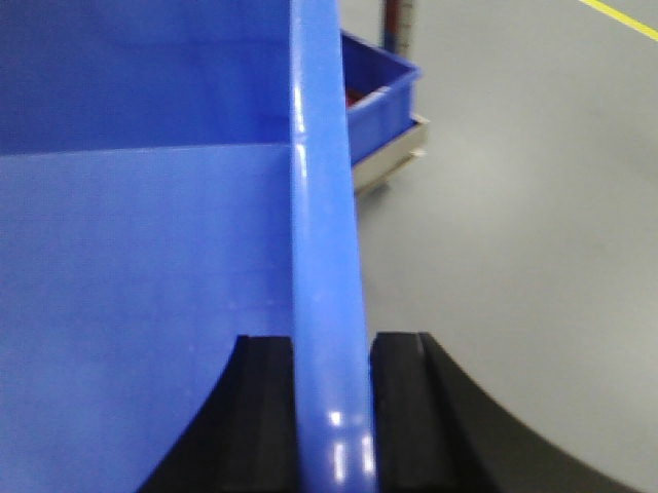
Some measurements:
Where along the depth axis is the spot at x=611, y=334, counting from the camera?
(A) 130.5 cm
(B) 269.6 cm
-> (A)
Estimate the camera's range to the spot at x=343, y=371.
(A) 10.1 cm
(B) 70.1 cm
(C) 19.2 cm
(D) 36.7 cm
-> (A)
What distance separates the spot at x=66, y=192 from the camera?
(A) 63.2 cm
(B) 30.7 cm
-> (B)
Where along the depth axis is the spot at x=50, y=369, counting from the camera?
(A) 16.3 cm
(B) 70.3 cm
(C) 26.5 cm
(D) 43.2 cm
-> (C)
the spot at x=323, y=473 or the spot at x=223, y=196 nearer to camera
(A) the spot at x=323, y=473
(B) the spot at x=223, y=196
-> (A)
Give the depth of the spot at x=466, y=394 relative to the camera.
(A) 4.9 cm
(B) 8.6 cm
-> (B)
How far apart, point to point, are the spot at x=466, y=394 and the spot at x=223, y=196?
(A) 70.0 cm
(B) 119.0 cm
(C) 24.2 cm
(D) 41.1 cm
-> (C)
